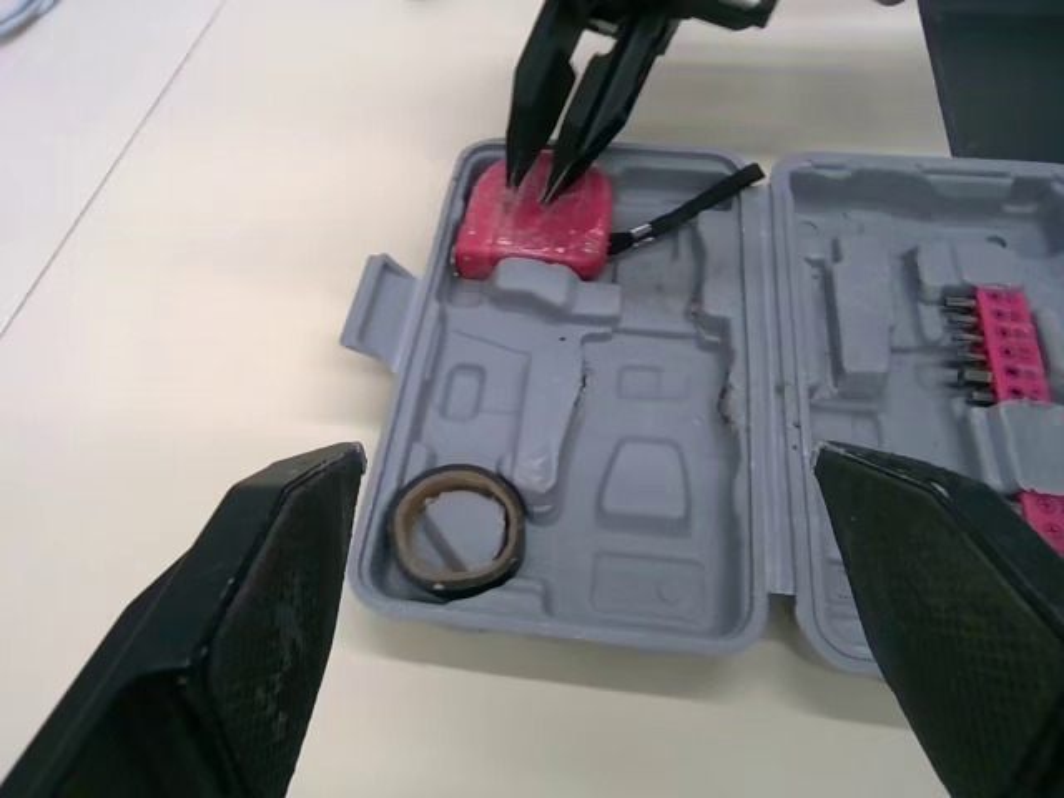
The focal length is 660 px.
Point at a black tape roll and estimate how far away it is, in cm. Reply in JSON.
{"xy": [441, 481], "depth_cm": 21.0}
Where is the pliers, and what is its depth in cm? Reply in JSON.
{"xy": [640, 25], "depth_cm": 22.5}
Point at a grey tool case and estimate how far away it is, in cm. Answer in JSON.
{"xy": [655, 399], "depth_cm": 23.3}
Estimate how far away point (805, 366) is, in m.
0.214
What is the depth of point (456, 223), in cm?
26.3
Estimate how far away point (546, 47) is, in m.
0.237
